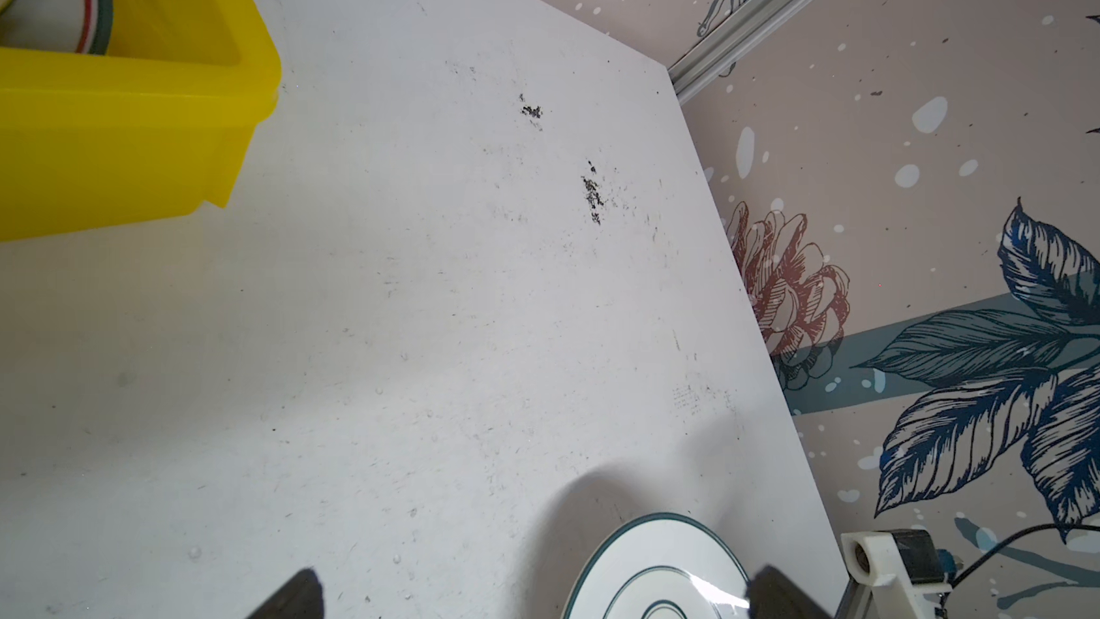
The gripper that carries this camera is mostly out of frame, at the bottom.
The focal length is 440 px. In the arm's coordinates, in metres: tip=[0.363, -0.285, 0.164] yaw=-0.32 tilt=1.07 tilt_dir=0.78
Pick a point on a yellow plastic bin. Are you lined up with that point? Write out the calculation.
Yellow plastic bin: at (51, 141)
Going straight down, the gripper lands at: (316, 575)
Error right in the image ≈ -0.114 m
Error up in the image ≈ 0.109 m
Image right, in the arm's axes = (cos(yaw), sin(yaw)) = (cos(-0.32), sin(-0.32)) = (0.949, -0.315)
Image up, in the arm's axes = (-sin(yaw), cos(yaw)) = (0.315, 0.949)
Move = error right × image right + error up × image up = -0.114 × (0.949, -0.315) + 0.109 × (0.315, 0.949) = (-0.074, 0.139) m
Target = tip + move = (0.363, -0.285) + (-0.074, 0.139) = (0.289, -0.146) m
Length of the move = √((-0.074)² + 0.139²) = 0.157 m
Lined up (within 0.02 m)? 0.157 ≥ 0.02, so no
